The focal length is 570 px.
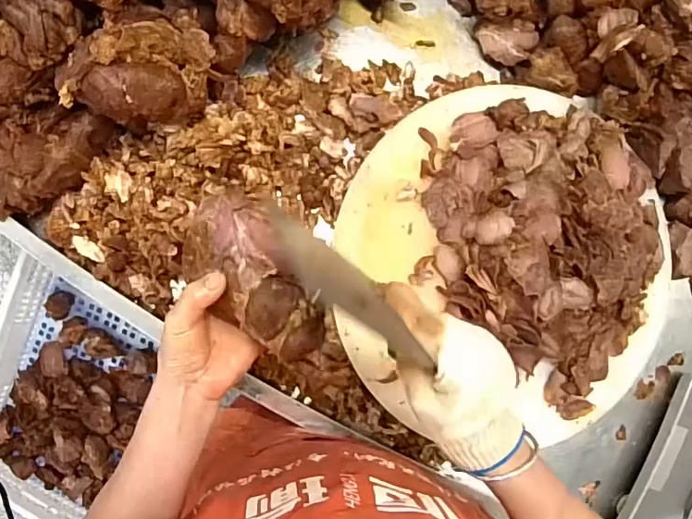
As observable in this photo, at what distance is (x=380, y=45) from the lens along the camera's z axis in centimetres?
69.4

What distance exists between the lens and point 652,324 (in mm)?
653

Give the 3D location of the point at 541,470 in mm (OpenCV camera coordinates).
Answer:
(155, 169, 412)

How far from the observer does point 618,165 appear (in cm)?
61.7

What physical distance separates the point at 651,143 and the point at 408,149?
31.9 cm

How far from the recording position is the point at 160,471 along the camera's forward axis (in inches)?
15.74

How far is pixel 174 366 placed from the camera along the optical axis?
402mm

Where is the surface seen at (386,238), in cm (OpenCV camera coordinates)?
(4.5, -2.3, 64.4)

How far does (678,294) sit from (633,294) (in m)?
0.138

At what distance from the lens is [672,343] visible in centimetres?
68.3

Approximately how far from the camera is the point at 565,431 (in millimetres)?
639

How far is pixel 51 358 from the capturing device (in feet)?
3.696

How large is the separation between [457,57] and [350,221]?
0.262 meters

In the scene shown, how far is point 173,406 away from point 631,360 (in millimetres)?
539

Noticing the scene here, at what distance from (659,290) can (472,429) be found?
42.0 cm

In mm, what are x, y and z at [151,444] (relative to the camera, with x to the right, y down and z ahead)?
(-142, 146, 404)

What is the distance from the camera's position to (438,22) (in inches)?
27.65
